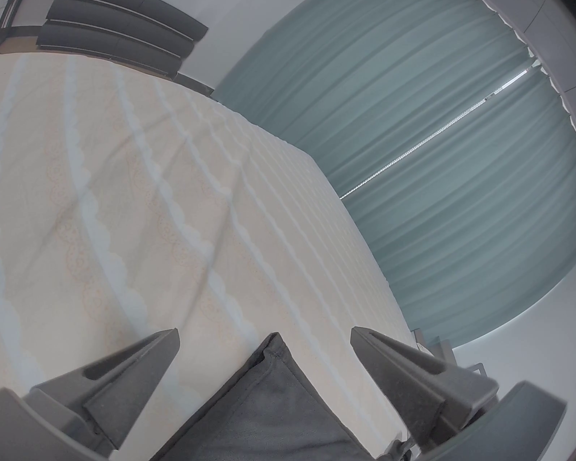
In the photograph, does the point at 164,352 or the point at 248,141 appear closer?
the point at 164,352

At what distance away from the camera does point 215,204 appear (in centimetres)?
20.5

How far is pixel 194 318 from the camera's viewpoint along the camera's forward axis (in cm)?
12.0

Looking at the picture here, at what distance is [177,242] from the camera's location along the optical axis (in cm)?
14.3

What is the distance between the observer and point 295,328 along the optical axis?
0.206m

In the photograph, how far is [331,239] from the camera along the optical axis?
51.5 centimetres

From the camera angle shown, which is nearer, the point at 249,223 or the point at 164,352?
the point at 164,352

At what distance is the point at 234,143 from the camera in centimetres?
34.4

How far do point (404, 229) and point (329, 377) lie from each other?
51.78 inches

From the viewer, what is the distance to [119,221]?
109mm

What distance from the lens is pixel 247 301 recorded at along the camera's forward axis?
0.563 feet

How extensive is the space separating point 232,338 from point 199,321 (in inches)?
1.30

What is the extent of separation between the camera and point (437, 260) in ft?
3.899

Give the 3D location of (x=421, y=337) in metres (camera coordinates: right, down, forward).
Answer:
(1.117, 0.845, 1.228)

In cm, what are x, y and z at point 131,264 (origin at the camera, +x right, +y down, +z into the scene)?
(-10.9, 2.3, 10.3)

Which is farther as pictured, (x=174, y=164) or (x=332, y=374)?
(x=332, y=374)

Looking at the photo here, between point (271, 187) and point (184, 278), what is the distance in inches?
10.65

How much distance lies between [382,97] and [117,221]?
1.615 metres

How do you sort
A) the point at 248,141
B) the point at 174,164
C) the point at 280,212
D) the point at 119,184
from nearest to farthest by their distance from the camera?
the point at 119,184 < the point at 174,164 < the point at 280,212 < the point at 248,141

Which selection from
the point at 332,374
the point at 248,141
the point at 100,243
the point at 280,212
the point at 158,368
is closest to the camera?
the point at 158,368

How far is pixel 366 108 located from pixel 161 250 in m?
1.548

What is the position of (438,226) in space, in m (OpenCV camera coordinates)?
(1.075, -0.038, 1.150)

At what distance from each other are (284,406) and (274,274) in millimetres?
145
